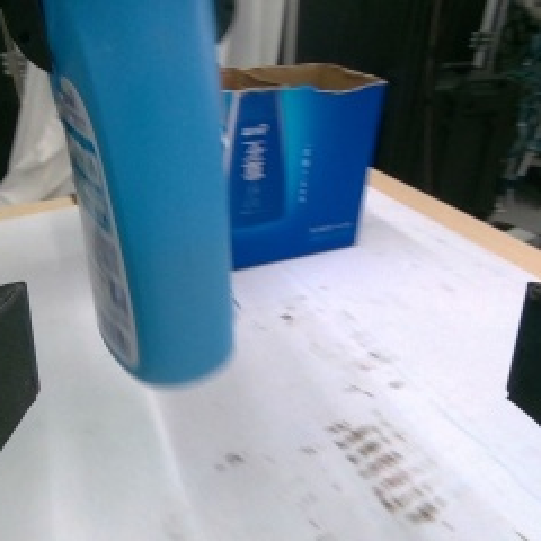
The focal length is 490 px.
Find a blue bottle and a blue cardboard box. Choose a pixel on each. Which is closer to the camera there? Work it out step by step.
Blue bottle: at (134, 46), depth ≈ 12.4 cm
Blue cardboard box: at (303, 109), depth ≈ 40.4 cm
Compare the depths: 12.4 < 40.4
Answer: blue bottle
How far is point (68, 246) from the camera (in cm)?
51.0
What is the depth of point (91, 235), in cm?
16.9
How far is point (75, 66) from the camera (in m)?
0.130
